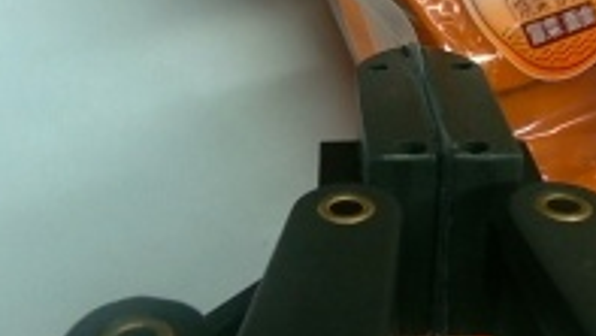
The spot at pixel 131,74 has a depth from the camera of 129 millimetres.
Depth comparison of the spot at pixel 58,322 and the spot at pixel 294,249: the farther is the spot at pixel 58,322.
Taking the spot at pixel 440,249 as the reference, the spot at pixel 104,101 is farther away by 39 millimetres.
Going straight from the spot at pixel 294,249 to the spot at pixel 58,322 covers 60 millimetres.
